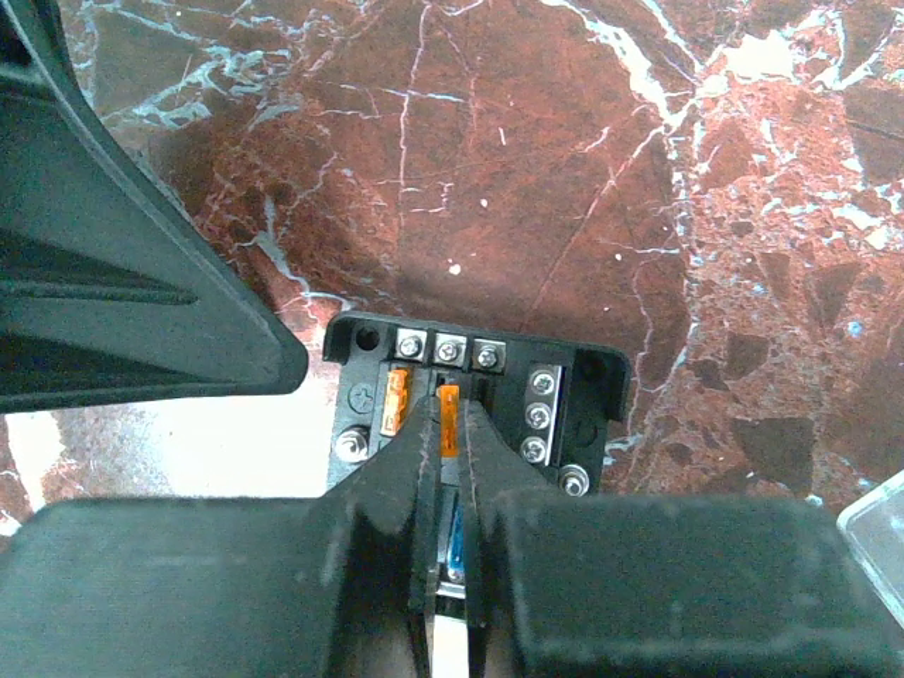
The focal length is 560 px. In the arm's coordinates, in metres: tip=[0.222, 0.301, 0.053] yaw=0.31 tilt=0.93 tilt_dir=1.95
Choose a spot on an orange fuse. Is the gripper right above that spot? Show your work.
Orange fuse: at (451, 418)
Spot straight below the gripper: (451, 402)
Offset right in the picture: about 0.007 m
Offset up in the picture: about 0.000 m
Picture right, in the arm's axes = (cos(yaw), sin(yaw)) = (cos(0.31), sin(0.31)) = (0.952, 0.305)
Picture up, in the arm's axes = (-sin(yaw), cos(yaw)) = (-0.305, 0.952)
Move = offset right * picture right + offset up * picture up = 0.007 * (0.952, 0.305) + 0.000 * (-0.305, 0.952) = (0.007, 0.002) m
New position = tip + move = (0.222, 0.301) + (0.007, 0.002) = (0.229, 0.303) m
Length of the move = sqrt(0.007^2 + 0.002^2) = 0.007 m
Lined up (within 0.02 m)? 0.007 < 0.02, so yes
